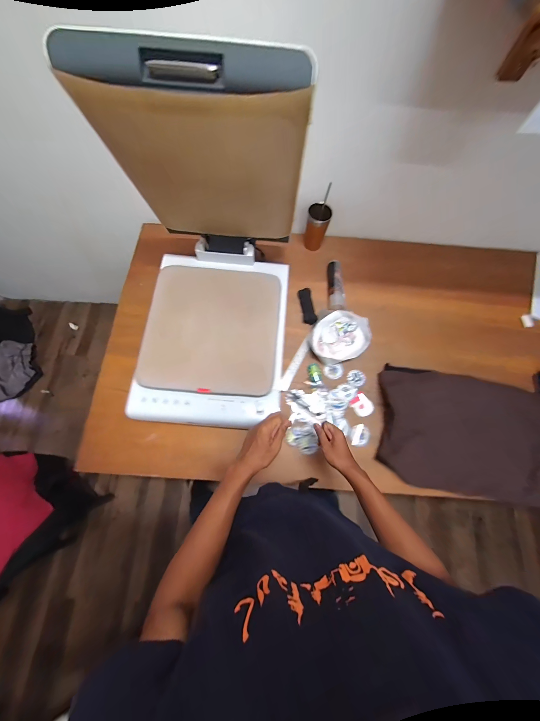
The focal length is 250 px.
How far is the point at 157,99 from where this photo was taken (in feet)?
1.34

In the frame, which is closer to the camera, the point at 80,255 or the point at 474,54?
the point at 474,54

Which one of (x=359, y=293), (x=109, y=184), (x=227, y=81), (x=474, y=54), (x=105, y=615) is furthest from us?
(x=109, y=184)

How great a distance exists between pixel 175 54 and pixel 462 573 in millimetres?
2295

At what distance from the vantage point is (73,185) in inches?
66.06

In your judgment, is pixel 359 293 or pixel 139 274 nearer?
pixel 139 274

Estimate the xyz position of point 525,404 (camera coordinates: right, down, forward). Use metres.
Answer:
(0.807, 0.138, 0.789)

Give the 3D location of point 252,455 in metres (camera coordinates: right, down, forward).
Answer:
(-0.035, 0.196, 0.516)

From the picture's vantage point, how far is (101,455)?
28.29 inches

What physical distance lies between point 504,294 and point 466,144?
53.0 cm

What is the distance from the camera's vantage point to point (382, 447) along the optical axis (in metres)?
0.74

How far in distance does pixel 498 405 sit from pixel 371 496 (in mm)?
619

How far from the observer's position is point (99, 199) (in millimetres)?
1800

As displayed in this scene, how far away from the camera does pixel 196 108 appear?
0.43 metres

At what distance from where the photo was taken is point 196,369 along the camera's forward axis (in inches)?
27.98

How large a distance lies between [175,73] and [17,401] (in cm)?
195.1

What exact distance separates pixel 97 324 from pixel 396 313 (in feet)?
6.07

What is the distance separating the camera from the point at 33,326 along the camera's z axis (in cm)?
172.9

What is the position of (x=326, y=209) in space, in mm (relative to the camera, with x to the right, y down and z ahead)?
(188, -499, 827)

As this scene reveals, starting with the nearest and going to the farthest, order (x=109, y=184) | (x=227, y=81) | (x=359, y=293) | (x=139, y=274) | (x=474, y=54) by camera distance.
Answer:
1. (x=227, y=81)
2. (x=474, y=54)
3. (x=139, y=274)
4. (x=359, y=293)
5. (x=109, y=184)

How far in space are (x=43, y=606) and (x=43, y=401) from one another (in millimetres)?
1047

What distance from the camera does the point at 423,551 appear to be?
446 mm

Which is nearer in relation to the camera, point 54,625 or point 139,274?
point 139,274
